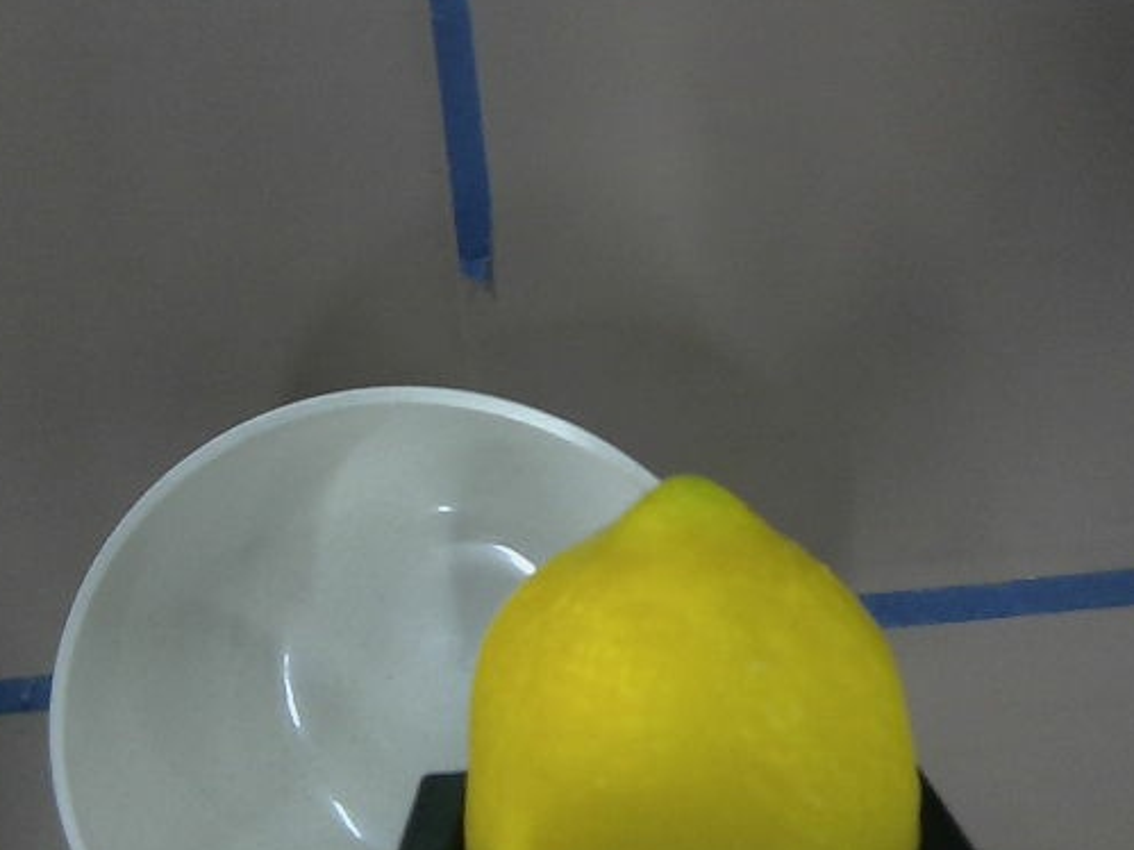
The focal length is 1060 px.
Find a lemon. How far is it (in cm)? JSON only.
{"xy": [691, 817], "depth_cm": 11.8}
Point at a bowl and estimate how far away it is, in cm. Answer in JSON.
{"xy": [278, 619], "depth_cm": 27.6}
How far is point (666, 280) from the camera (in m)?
0.272
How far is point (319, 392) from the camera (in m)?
0.280
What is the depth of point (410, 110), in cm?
27.0
